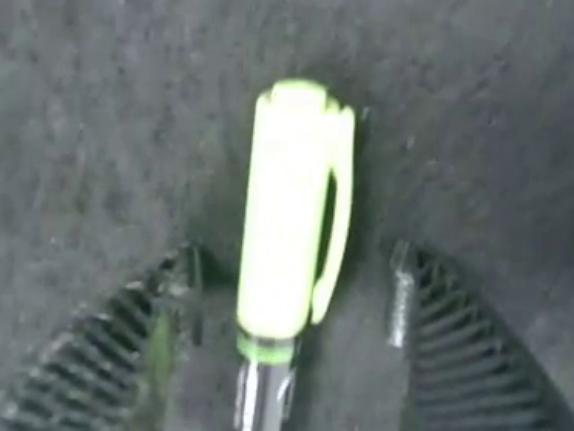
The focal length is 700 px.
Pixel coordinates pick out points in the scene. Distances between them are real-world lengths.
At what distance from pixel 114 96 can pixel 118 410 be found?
0.05 m

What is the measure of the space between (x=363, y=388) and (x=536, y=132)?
2.26 inches

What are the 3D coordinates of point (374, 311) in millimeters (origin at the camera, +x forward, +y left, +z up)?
(128, -16, -17)

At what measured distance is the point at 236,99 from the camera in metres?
0.11

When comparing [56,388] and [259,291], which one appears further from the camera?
[259,291]

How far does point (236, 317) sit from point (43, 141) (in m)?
0.05

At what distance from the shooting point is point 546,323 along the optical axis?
0.422 ft

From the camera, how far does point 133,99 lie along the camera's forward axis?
0.11 meters

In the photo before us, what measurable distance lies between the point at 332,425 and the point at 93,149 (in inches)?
2.81

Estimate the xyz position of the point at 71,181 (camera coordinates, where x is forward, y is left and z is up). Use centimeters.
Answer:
(11.6, 3.6, 0.6)

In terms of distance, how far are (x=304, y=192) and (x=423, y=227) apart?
2.5cm

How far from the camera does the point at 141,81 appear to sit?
0.11 m

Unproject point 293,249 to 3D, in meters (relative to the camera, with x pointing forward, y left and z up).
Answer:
(0.111, -0.001, -0.005)

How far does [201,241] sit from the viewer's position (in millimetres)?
121

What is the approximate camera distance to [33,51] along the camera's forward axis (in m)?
0.10

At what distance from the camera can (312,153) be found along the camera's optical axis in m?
0.10

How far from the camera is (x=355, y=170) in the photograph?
0.12 m

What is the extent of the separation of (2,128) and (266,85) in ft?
0.14

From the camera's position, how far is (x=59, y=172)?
4.52 inches

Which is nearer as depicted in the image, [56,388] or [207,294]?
[56,388]
